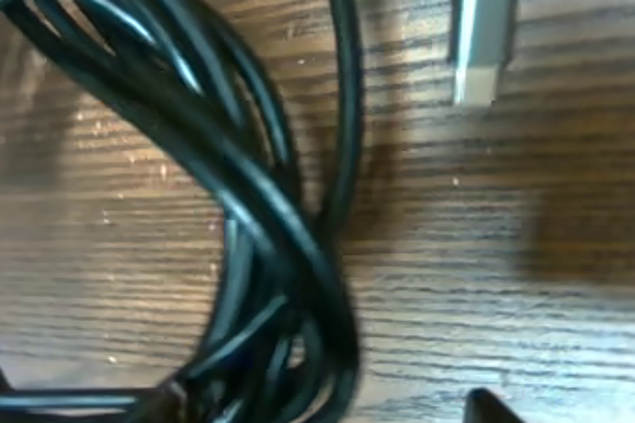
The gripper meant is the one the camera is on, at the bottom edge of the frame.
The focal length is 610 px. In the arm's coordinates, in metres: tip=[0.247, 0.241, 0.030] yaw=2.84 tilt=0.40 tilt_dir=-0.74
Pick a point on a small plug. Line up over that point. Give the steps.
Small plug: pixel (481, 13)
Spot straight below the gripper: (404, 310)
Offset right in the image ≈ 0.012 m
Offset up in the image ≈ 0.061 m
Image right, in the arm's axes = (cos(yaw), sin(yaw)) = (cos(2.84), sin(2.84)) = (-0.955, 0.297)
Image up, in the arm's axes = (-sin(yaw), cos(yaw)) = (-0.297, -0.955)
Move = offset right · image right + offset up · image up = 0.012 · (-0.955, 0.297) + 0.061 · (-0.297, -0.955) = (-0.030, -0.055) m
Goal = tip + move = (0.247, 0.241) + (-0.030, -0.055) = (0.217, 0.186) m
Length of the move = √((-0.030)² + (-0.055)²) = 0.063 m
Lined up before the move (within 0.02 m)? 0.063 ≥ 0.02, so no
